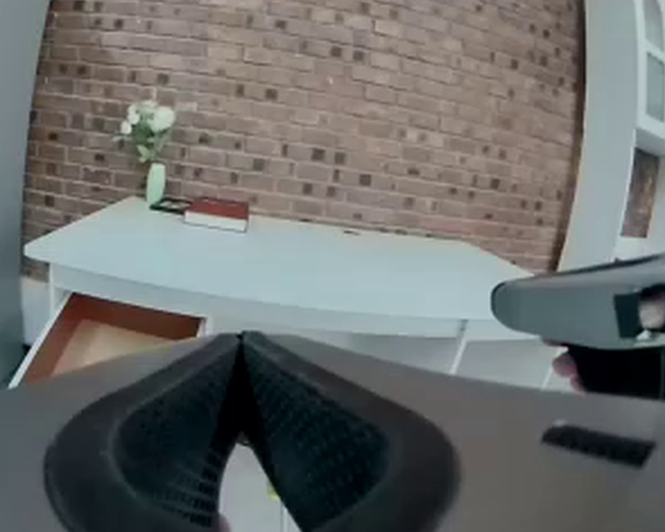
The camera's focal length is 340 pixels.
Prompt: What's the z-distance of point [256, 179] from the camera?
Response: ~105.0 cm

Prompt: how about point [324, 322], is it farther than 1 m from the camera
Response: No

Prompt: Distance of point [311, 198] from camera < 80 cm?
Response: No

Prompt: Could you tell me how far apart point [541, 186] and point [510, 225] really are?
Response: ~23.0 cm

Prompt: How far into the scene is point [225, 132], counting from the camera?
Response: ~96.7 cm

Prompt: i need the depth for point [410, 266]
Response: ~90.2 cm

